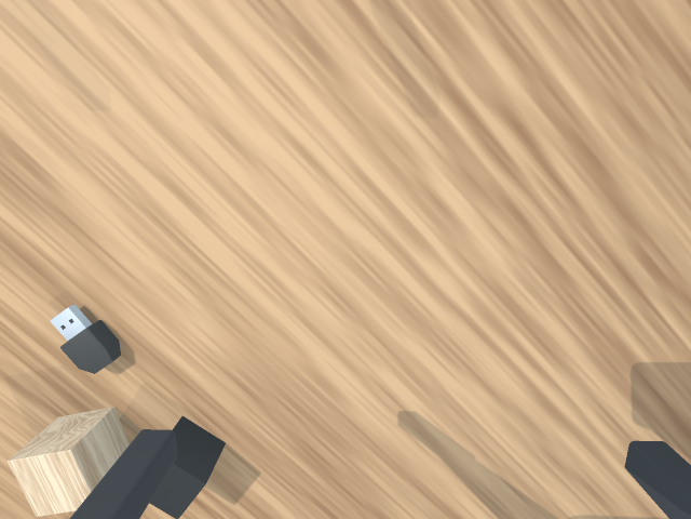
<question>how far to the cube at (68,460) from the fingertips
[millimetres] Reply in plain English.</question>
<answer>Measured at the fingertips, my distance to the cube at (68,460) is 158 millimetres.</answer>
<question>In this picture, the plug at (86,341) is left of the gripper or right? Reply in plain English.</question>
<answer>The side of the gripper that the plug at (86,341) is on is the left.</answer>
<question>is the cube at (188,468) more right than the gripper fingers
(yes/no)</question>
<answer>no</answer>
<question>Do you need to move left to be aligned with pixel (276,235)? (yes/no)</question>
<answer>yes</answer>
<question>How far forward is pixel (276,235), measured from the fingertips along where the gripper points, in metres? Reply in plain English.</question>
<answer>In the pointing direction, the distance still to close between the jaws and pixel (276,235) is 0.090 metres.</answer>
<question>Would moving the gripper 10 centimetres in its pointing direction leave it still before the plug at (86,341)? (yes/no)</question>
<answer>no</answer>
